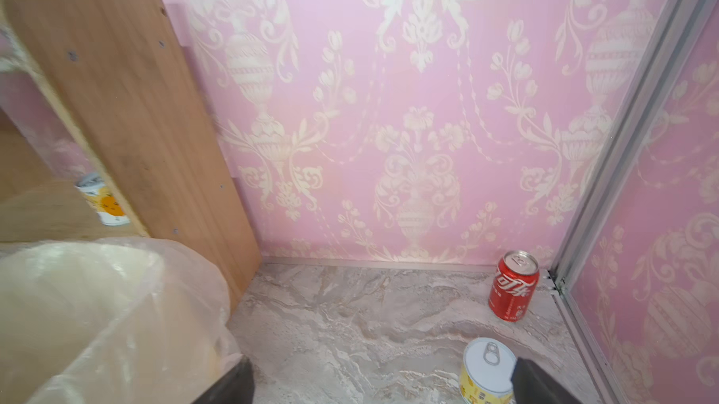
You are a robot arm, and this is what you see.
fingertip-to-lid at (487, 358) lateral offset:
Right 15.0 centimetres
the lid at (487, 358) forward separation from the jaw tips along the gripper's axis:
19.9 centimetres
